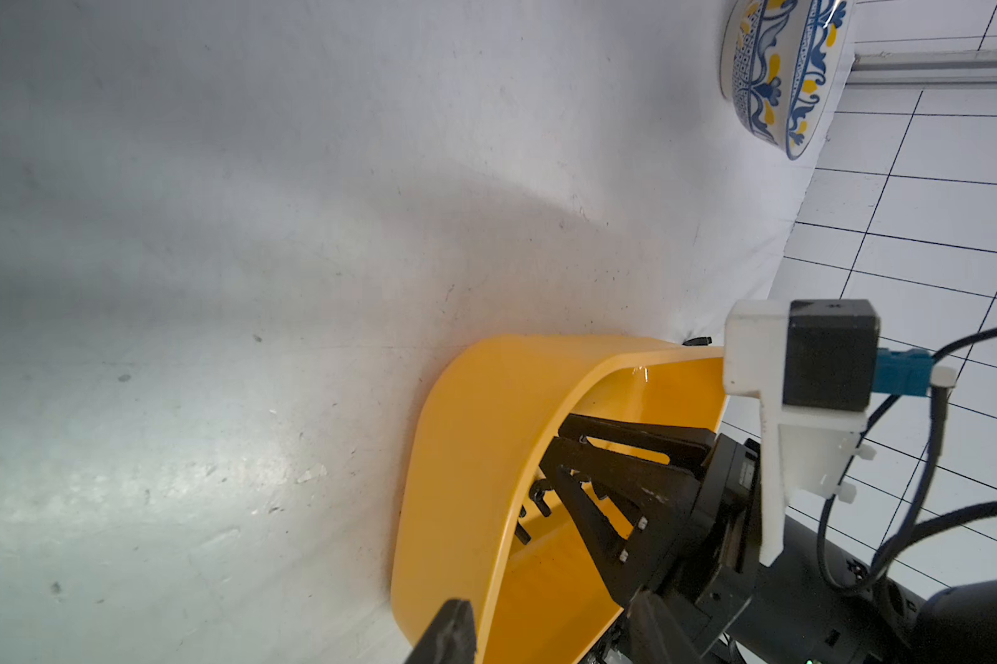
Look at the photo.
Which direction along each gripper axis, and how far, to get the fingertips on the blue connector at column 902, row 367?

120 mm to the right / 27 mm up / 62 mm forward

